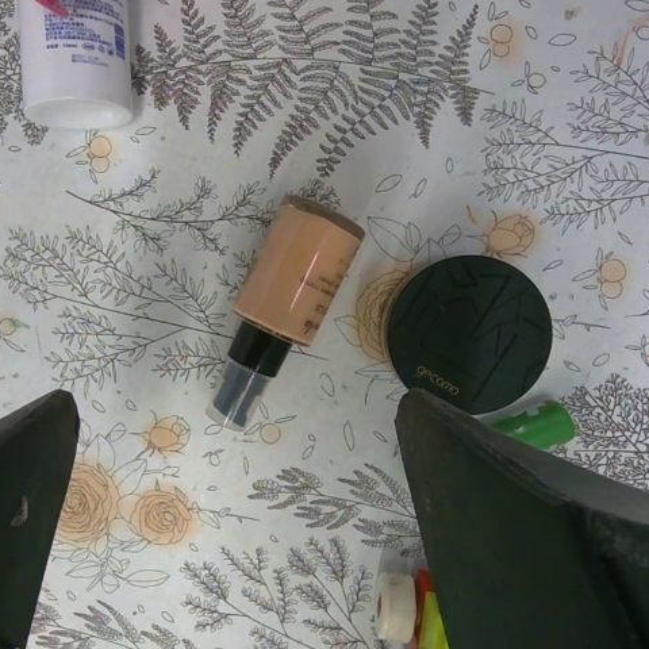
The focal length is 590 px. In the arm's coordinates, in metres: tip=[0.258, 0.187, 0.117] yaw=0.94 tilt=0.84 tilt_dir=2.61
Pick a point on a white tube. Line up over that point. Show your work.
White tube: at (72, 47)
Where the gripper would land: (263, 368)
Offset right in the picture ≈ -0.070 m
Offset up in the picture ≈ 0.123 m
Picture right, in the arm's axes = (cos(yaw), sin(yaw)) = (cos(0.94), sin(0.94)) = (0.590, 0.808)
Picture up, in the arm's axes = (-sin(yaw), cos(yaw)) = (-0.808, 0.590)
Move = offset right × picture right + offset up × picture up = -0.070 × (0.590, 0.808) + 0.123 × (-0.808, 0.590) = (-0.141, 0.016) m
New position = tip + move = (0.258, 0.187) + (-0.141, 0.016) = (0.117, 0.203) m
Length of the move = √((-0.141)² + 0.016²) = 0.142 m
Lined up before moving (within 0.02 m)? 0.142 ≥ 0.02, so no
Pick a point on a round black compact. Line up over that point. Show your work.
Round black compact: at (471, 321)
Where the gripper would land: (263, 368)
Offset right in the picture ≈ 0.079 m
Offset up in the picture ≈ 0.018 m
Picture right, in the arm's axes = (cos(yaw), sin(yaw)) = (cos(0.94), sin(0.94)) = (0.590, 0.808)
Picture up, in the arm's axes = (-sin(yaw), cos(yaw)) = (-0.808, 0.590)
Move = offset right × picture right + offset up × picture up = 0.079 × (0.590, 0.808) + 0.018 × (-0.808, 0.590) = (0.032, 0.074) m
New position = tip + move = (0.258, 0.187) + (0.032, 0.074) = (0.290, 0.261) m
Length of the move = √(0.032² + 0.074²) = 0.081 m
Lined up before moving (within 0.02 m)? 0.081 ≥ 0.02, so no
